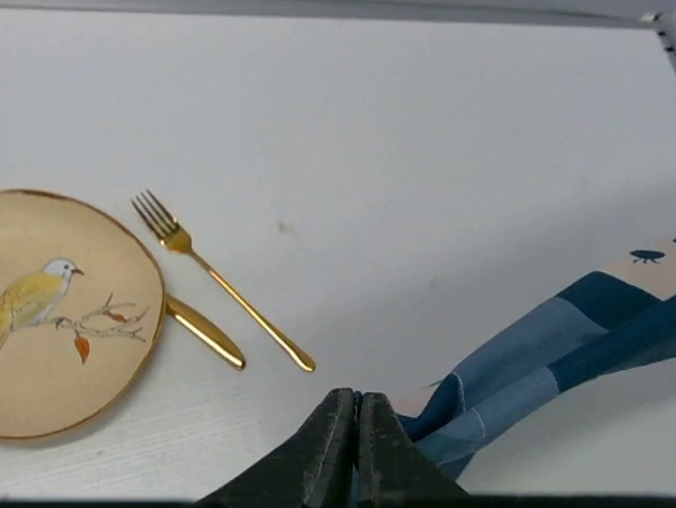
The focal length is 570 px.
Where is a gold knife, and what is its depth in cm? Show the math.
Position in the image: (205, 331)
Edge pixels: (167, 299), (244, 362)
Size in the image = √((244 − 167)² + (362 − 299)²) = 99 px
Real size ≈ 8.4 cm
Depth = focal length × real size / size in the image = 570 × 8.4 / 99 = 48.4 cm
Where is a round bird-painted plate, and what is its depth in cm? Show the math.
Position in the image: (43, 294)
Edge pixels: (41, 192), (41, 435)
Size in the image = 435 − 192 = 243 px
Real size ≈ 19.5 cm
Depth = focal length × real size / size in the image = 570 × 19.5 / 243 = 45.7 cm
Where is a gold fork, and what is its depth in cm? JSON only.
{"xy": [163, 224], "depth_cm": 50.0}
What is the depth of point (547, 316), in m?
0.182
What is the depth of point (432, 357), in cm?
53.9
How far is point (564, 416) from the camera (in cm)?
56.1
